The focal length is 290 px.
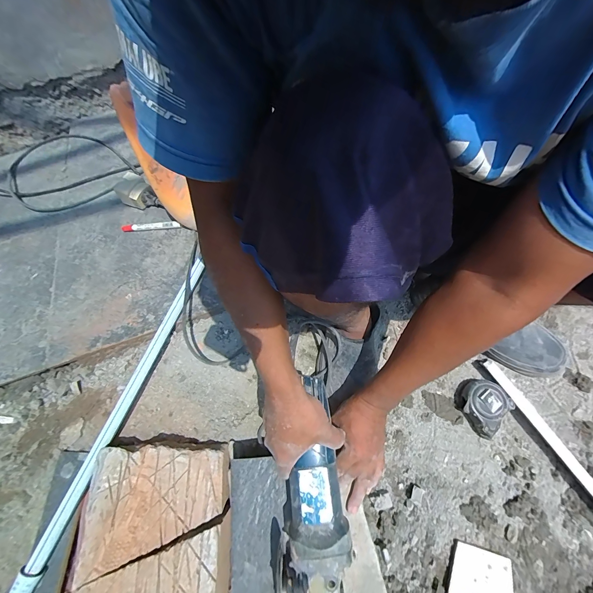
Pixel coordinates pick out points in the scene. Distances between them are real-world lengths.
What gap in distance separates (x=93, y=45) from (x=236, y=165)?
1.021m

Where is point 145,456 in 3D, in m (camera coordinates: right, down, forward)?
(-0.239, 0.253, 0.457)

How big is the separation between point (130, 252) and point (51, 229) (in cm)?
26.5

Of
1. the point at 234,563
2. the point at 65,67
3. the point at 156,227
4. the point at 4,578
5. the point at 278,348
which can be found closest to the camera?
the point at 278,348

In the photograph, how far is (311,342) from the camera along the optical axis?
0.593 metres

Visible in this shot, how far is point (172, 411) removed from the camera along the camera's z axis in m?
0.549

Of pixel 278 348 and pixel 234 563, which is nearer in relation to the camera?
pixel 278 348

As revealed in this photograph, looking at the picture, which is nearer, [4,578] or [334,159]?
[334,159]

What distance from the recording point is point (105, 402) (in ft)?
1.801

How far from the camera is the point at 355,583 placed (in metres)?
0.375

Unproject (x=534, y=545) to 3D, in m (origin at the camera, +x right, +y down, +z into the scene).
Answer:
(0.367, 0.384, 0.445)

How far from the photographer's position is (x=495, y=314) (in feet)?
0.900

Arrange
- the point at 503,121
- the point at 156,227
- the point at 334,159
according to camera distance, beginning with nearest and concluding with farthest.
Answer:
1. the point at 334,159
2. the point at 503,121
3. the point at 156,227

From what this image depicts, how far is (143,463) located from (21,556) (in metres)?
0.252

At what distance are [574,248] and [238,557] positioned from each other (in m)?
0.508

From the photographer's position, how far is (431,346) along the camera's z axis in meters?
0.328

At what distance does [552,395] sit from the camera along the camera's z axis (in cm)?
50.5

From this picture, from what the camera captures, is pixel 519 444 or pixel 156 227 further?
pixel 156 227

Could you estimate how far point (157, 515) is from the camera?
0.427 m

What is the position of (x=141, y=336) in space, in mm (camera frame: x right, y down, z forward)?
(-309, 80, 576)

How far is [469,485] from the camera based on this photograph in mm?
472

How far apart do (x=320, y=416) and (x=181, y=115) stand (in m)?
0.330

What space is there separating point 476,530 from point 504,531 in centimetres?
4.1
